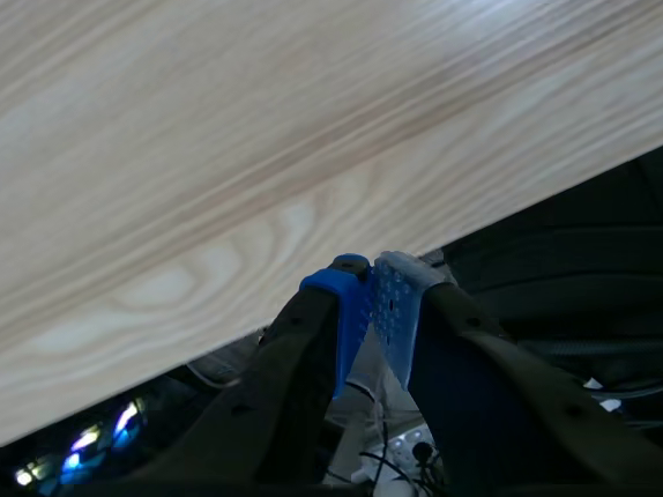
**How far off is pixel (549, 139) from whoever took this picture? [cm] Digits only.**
14.2

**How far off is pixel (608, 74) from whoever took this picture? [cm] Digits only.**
13.7

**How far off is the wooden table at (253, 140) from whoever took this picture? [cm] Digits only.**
16.2

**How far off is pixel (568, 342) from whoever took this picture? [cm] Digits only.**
33.9

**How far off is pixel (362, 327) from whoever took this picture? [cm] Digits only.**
12.6

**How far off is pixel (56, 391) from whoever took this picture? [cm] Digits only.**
18.8

